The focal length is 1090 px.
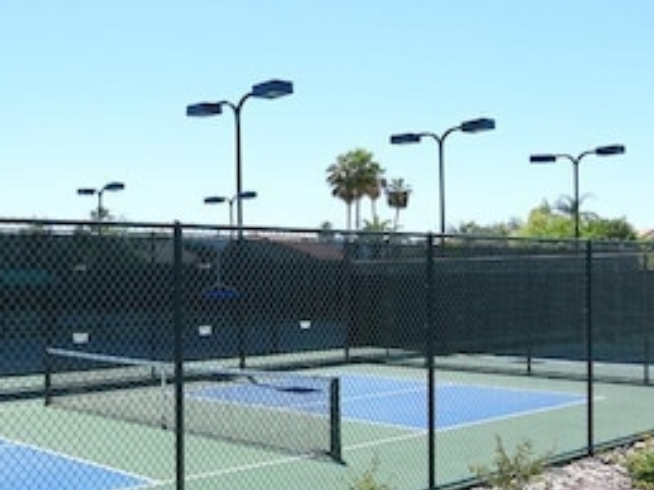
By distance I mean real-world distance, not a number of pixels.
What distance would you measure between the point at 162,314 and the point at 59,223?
48.2ft

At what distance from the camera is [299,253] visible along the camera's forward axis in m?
26.3

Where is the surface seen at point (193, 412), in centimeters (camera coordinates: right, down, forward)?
(-190, 238, 1527)

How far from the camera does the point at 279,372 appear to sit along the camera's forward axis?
2028 cm

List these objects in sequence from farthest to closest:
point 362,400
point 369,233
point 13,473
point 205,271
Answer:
point 205,271
point 362,400
point 13,473
point 369,233

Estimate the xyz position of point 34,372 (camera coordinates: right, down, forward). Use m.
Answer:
(-4.80, 2.09, 17.55)

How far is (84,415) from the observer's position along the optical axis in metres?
16.2

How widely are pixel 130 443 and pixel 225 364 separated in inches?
350

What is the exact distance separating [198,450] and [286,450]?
40.9 inches

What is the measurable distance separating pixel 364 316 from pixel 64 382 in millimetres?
9485

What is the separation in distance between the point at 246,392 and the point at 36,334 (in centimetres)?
358

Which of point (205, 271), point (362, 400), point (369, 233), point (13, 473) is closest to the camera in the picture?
point (369, 233)

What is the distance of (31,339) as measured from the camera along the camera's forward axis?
57.8 ft

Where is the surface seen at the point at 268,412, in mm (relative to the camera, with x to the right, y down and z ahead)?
(-735, 2111, 13586)

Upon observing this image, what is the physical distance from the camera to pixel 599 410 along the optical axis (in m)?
16.3

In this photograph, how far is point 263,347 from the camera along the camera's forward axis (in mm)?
22976

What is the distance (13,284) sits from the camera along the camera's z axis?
684 inches

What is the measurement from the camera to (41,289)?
696 inches

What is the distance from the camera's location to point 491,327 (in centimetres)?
2385

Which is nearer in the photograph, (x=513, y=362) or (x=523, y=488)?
(x=523, y=488)

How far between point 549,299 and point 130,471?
13.9 meters

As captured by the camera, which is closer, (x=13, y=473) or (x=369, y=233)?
(x=369, y=233)
